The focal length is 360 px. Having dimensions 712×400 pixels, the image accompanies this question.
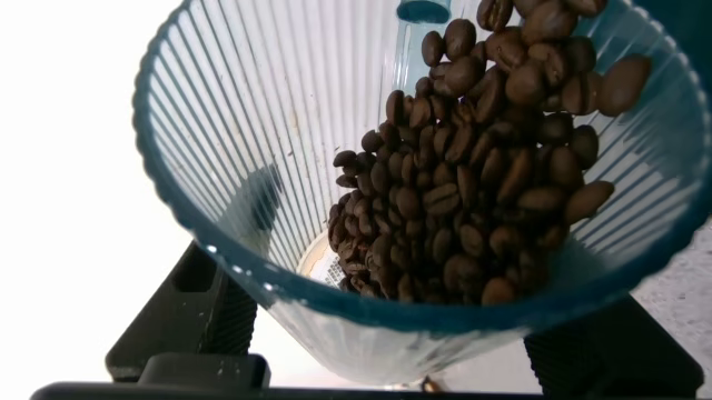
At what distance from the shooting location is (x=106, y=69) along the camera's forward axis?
0.334 m

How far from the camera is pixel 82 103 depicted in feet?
1.133

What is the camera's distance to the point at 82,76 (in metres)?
0.336

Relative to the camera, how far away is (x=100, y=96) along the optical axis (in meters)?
0.343

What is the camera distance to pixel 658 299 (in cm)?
22.1

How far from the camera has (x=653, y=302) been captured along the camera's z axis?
22.5cm
